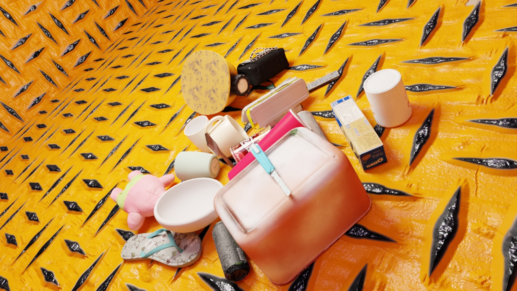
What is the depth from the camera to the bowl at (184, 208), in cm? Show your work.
Edges: (154, 214), (218, 214)
Real size parallel to the image plane: about 15.5 cm
Apparent size = 218 - 154 = 64 px
Focal length: about 370 px
Depth = focal length * real size / apparent size = 370 * 15.5 / 64 = 89.6 cm
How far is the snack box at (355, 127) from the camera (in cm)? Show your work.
Edges: (341, 98), (378, 165)
Real size parallel to the image plane: about 17.4 cm
Apparent size = sqrt((378 - 341)^2 + (165 - 98)^2) = 77 px
Depth = focal length * real size / apparent size = 370 * 17.4 / 77 = 83.6 cm
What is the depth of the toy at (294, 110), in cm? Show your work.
Edges: (268, 125), (302, 105)
Real size parallel to the image plane: about 10.9 cm
Apparent size = sqrt((302 - 268)^2 + (125 - 105)^2) = 39 px
Depth = focal length * real size / apparent size = 370 * 10.9 / 39 = 103.4 cm
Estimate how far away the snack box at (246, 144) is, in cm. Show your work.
Edges: (234, 160), (269, 125)
Real size parallel to the image plane: about 12.8 cm
Apparent size = sqrt((269 - 234)^2 + (160 - 125)^2) = 49 px
Depth = focal length * real size / apparent size = 370 * 12.8 / 49 = 96.7 cm
